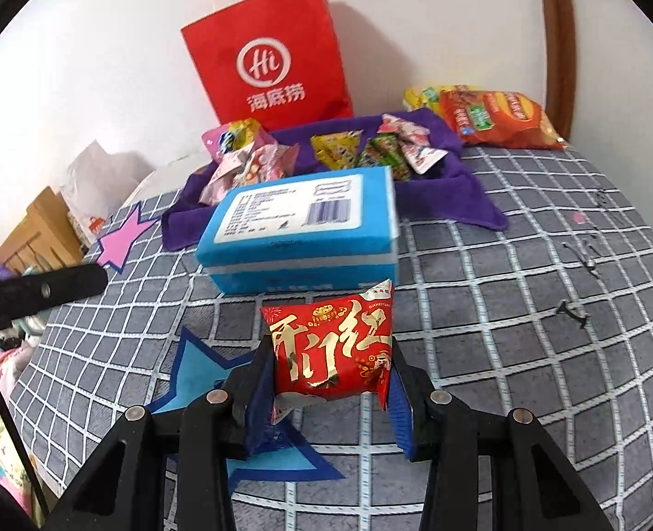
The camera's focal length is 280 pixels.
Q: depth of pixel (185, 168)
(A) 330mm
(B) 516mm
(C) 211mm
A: B
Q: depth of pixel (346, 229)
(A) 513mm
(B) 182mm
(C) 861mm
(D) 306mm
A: B
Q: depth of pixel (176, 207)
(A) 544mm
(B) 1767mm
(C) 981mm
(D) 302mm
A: D
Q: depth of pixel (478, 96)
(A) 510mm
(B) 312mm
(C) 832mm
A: B
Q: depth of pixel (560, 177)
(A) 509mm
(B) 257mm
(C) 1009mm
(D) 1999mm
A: B
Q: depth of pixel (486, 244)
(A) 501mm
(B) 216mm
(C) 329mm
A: B
